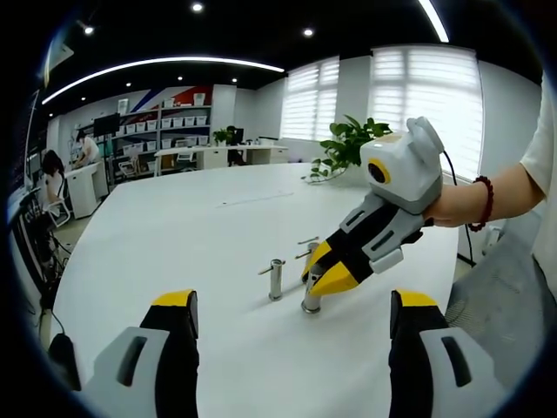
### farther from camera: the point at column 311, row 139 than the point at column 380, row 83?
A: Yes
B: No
A: Yes

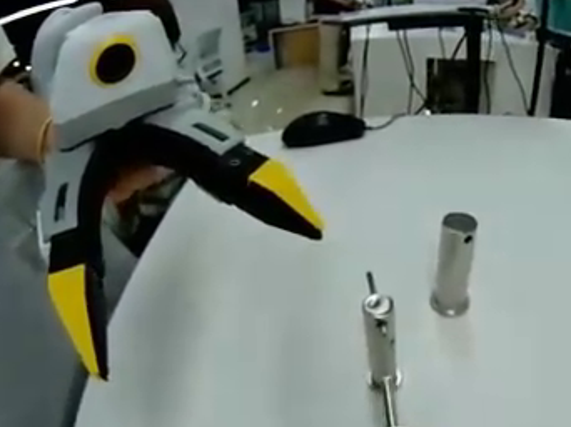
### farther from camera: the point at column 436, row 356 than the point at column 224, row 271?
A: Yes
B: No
B: No

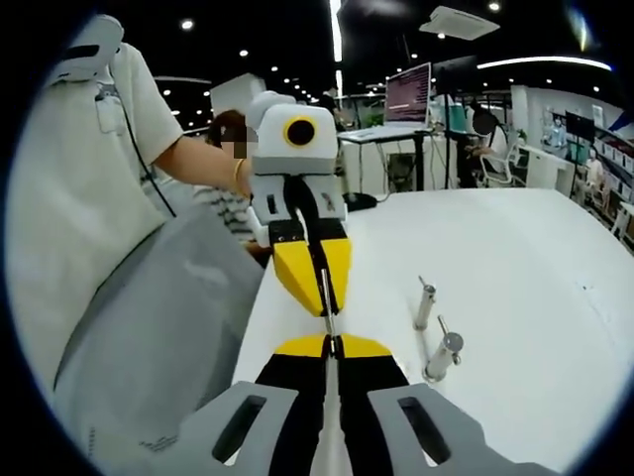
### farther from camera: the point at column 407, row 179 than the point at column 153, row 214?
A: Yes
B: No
A: Yes

